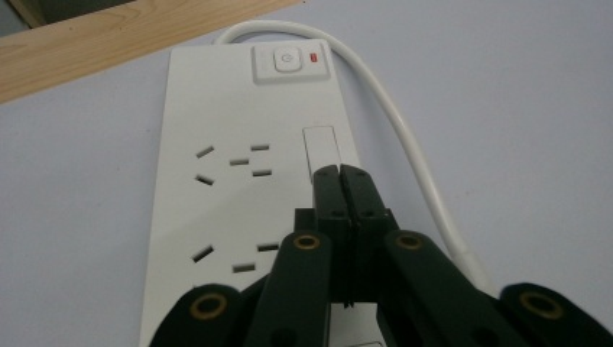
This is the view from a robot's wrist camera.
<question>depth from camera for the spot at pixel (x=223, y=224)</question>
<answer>I'd say 11.7 centimetres.</answer>
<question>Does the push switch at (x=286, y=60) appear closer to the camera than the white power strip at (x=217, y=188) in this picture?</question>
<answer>no</answer>
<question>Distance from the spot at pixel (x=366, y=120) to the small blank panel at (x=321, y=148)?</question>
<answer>Around 5.3 centimetres, point to point.</answer>
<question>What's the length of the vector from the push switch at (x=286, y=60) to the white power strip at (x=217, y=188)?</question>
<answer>The distance is about 7.7 centimetres.</answer>
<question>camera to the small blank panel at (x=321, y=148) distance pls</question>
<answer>Its depth is about 13.7 centimetres.</answer>
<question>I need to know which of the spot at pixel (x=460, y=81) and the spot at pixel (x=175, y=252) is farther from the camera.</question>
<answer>The farther one is the spot at pixel (x=460, y=81).</answer>
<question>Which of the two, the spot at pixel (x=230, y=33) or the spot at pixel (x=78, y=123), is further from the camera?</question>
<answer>My answer is the spot at pixel (x=230, y=33).</answer>
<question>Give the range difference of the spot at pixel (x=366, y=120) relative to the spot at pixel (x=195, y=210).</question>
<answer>The spot at pixel (x=366, y=120) sits 5.8 centimetres further back.</answer>
